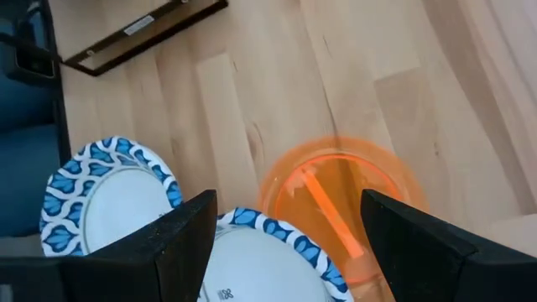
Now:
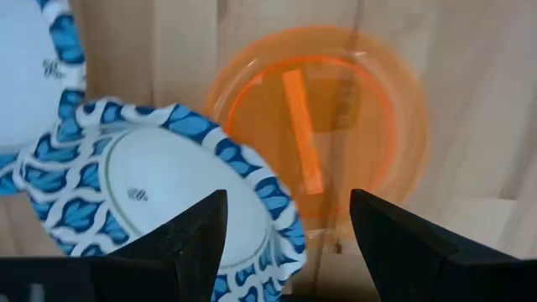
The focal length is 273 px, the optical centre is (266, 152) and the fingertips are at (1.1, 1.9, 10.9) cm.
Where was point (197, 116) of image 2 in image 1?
[250, 210]
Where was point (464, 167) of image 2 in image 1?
[470, 198]
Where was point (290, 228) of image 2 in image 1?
[328, 271]
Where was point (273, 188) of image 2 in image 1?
[305, 242]
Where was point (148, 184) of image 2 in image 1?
[230, 283]
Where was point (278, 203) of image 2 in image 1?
[312, 253]
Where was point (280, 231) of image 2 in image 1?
[322, 276]
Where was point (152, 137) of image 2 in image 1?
[233, 240]
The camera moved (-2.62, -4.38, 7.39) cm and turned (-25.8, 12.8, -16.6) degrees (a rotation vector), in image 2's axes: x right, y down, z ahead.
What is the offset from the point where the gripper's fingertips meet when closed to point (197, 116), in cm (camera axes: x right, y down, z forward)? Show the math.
In image 1: (250, 210)
Lens distortion: small
Corrected for the turn = (250, 210) rotated by (25.8, -12.8, 16.6) degrees = (188, 69)
Shift in y = 69 - 116 = -47 px
Pixels from centre = 69 - 152 = -83 px
Depth = (focal length * move down - pixels from centre * move ahead) / shift = (273 * (-4.38) - (-83) * 7.39) / (-47) = (-1195.74 - (-613.37)) / (-47) = -582.37 / (-47) = 12.4 cm
Right of the camera = (x - centre x) * depth / focal length = (197 - 266) * 12.4 / 273 = -3.1 cm
Down from the camera = (y - centre y) * depth / focal length = (116 - 152) * 12.4 / 273 = -1.6 cm
Offset = (right, down, depth) - fingertips = (-3.1, -1.6, 12.4) - (1.1, 1.9, 10.9) = (-4.2, -3.5, 1.5) cm
Is that point where the fingertips would close? no
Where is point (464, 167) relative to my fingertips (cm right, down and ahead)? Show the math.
In image 1: (470, 198)
Lens distortion: small
Corrected for the turn = (470, 198) rotated by (25.8, -12.8, 16.6) degrees = (384, 118)
Shift in x = 384 - 464 = -80 px
Pixels from centre = 384 - 266 = 118 px
Depth = (focal length * move right - pixels from centre * move ahead) / shift = (273 * (-2.62) - 118 * 7.39) / (-80) = (-715.26 - 872.02) / (-80) = -1587.28 / (-80) = 19.8 cm
Right of the camera ~ 14.5 cm
Down from the camera ~ 1.1 cm
Offset = (right, down, depth) - fingertips = (14.5, 1.1, 19.8) - (1.1, 1.9, 10.9) = (13.4, -0.8, 8.9) cm
Is that point where the fingertips would close? no
